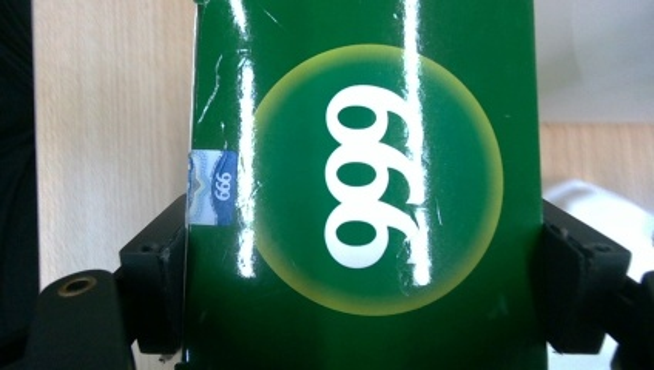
Camera distance of the spot at (31, 272)?
1: 88.7 cm
2: 172.3 cm
3: 23.5 cm
4: 45.7 cm
Answer: 3
Can you tell how far the glossy green box at (363, 185) is from the camera?
1: 2.0 cm
2: 6.1 cm
3: 3.5 cm
4: 10.6 cm
Answer: 2
Less than 8 cm from the camera: is that where the spot at (628, 241) is?
1: Yes
2: No
Answer: 2
If I'm looking through this camera, how far away is the spot at (335, 23)?
1: 1.9 cm
2: 4.2 cm
3: 6.3 cm
4: 2.8 cm
Answer: 3
Depth difference? the spot at (610, 125) vs. the spot at (310, 233).
1: 13.2 cm
2: 6.6 cm
Answer: 1
